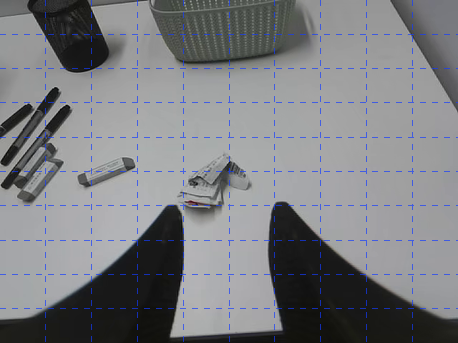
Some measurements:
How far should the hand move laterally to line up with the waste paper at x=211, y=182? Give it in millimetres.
12 to the left
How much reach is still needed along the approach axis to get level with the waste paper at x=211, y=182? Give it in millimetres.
213
